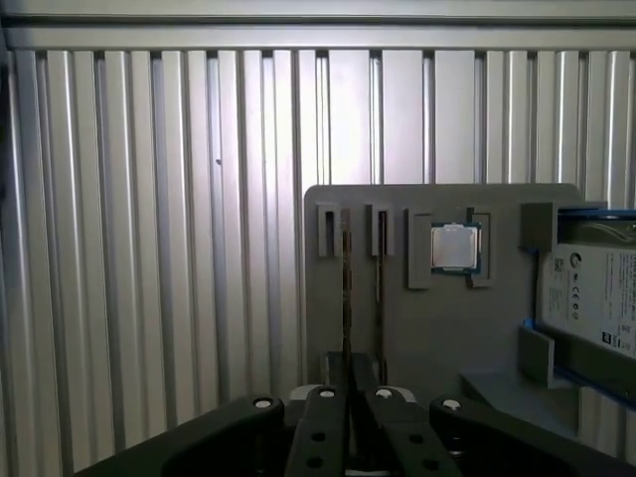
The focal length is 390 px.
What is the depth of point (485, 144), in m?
0.291
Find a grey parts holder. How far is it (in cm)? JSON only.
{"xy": [451, 325], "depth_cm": 29.1}
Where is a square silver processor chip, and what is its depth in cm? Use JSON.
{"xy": [455, 245], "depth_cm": 27.9}
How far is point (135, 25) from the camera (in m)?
0.275
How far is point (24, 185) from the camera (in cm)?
27.9
